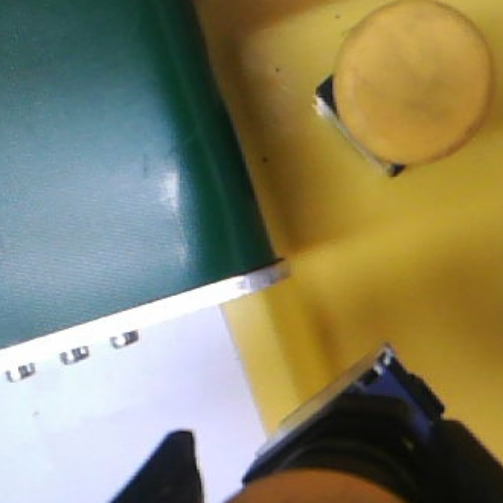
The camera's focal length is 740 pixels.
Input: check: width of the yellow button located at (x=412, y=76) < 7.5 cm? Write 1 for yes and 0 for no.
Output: 1
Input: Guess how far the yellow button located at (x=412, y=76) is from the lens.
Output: I'd say 17.9 cm.
